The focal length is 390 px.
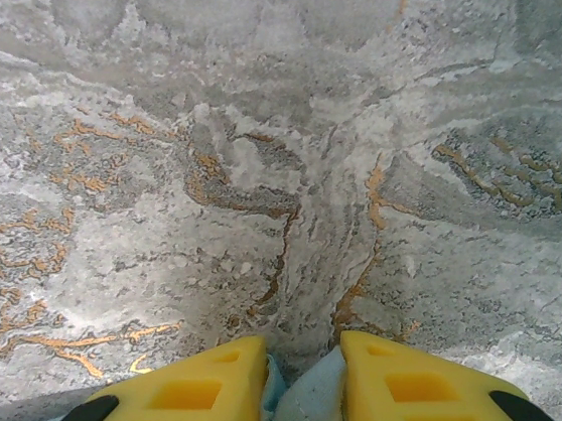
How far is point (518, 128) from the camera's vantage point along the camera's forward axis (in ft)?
0.274

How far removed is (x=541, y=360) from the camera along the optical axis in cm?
9.7

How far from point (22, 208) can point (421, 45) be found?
0.092 m

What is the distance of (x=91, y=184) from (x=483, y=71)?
3.43 inches

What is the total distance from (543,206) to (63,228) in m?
0.108

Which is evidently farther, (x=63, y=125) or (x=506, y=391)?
(x=63, y=125)

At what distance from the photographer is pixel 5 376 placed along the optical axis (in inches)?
3.76

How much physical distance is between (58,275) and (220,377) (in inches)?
1.79

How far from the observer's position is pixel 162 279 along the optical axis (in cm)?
9.0

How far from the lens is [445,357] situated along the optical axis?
9.6 centimetres

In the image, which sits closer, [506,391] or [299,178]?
[506,391]

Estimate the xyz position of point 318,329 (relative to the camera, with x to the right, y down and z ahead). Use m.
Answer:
(0.009, 0.028, 0.094)

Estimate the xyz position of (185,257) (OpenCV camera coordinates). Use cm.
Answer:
(-2.1, 1.0, 8.9)

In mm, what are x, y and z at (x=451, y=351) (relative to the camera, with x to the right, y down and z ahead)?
(42, 35, 96)

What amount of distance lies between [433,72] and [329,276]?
0.164 feet

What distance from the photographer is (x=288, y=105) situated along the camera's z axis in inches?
3.23

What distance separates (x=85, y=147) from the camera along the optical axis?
8.4 centimetres

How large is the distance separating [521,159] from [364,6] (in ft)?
0.158

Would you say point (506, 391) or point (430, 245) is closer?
point (506, 391)

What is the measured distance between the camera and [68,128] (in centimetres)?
8.3

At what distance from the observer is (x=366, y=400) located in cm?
6.4
